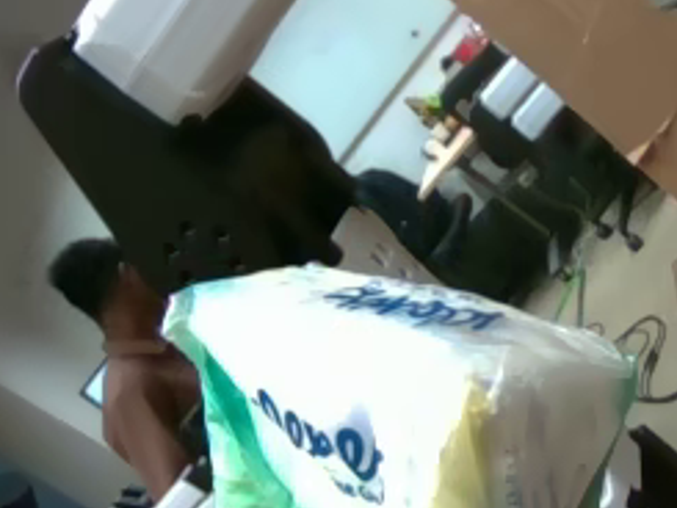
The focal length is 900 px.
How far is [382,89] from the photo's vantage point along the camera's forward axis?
13.812 ft

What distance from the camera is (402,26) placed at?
4.09 meters

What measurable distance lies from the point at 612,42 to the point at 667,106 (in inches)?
3.51

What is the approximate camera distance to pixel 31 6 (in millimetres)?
4131

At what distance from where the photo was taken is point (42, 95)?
1.211 ft

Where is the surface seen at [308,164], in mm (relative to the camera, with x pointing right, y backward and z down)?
(-11, -398, -38)

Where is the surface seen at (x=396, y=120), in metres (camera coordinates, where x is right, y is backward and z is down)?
(0.288, -4.229, -0.622)

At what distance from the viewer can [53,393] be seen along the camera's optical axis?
4974mm

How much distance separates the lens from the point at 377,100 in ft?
13.88

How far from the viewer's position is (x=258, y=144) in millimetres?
386

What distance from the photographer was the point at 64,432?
5.02 m

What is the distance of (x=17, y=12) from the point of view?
4.15 meters

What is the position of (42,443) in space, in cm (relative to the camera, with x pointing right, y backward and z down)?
(-152.5, -503.6, 100.9)

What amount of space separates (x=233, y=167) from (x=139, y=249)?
0.186ft
